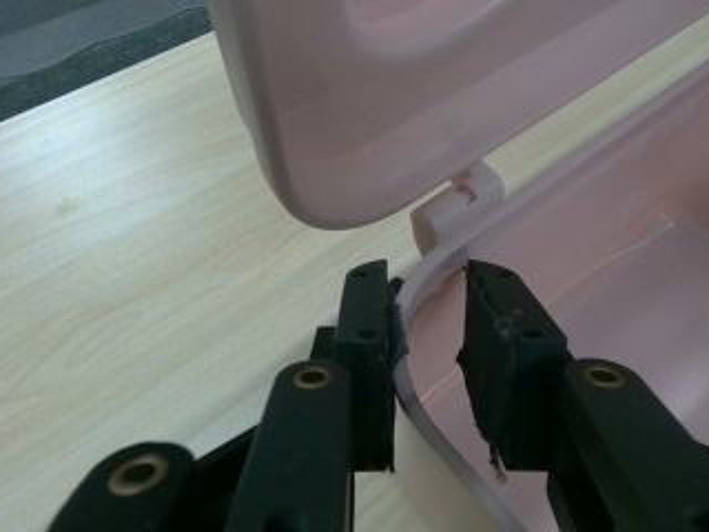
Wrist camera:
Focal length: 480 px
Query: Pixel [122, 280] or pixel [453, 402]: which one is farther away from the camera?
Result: pixel [122, 280]
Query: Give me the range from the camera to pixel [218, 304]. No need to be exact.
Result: 0.23 meters
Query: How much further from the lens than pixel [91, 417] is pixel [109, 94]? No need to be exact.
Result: 0.10 meters
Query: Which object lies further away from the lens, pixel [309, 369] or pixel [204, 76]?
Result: pixel [204, 76]
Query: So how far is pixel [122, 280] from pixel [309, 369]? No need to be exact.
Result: 0.20 meters
